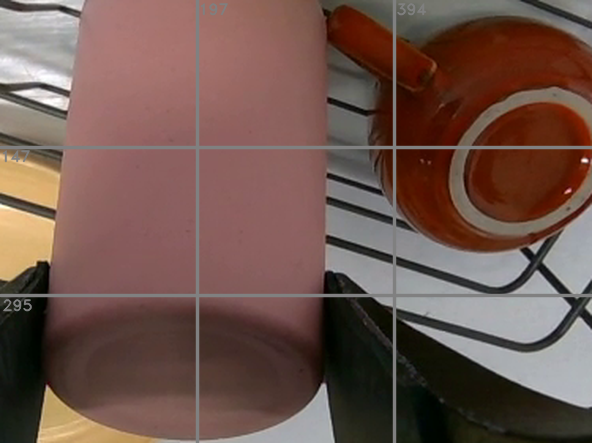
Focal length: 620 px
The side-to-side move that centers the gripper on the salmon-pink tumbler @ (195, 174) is 0.2 centimetres right.
